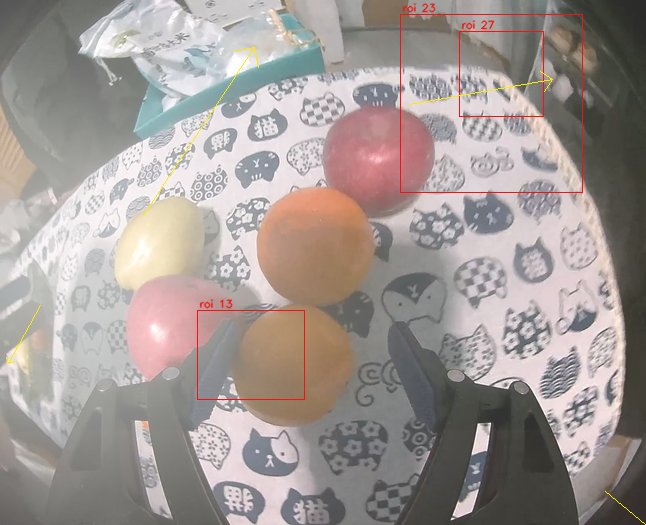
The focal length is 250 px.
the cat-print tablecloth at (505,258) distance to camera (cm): 13.4
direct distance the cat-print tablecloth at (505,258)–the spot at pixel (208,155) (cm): 26.7
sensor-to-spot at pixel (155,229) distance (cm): 13.7
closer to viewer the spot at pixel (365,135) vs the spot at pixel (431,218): spot at pixel (365,135)
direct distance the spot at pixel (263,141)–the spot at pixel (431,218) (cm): 15.7
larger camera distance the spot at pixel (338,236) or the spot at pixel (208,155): spot at pixel (208,155)
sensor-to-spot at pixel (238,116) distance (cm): 21.0
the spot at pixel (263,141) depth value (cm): 20.5
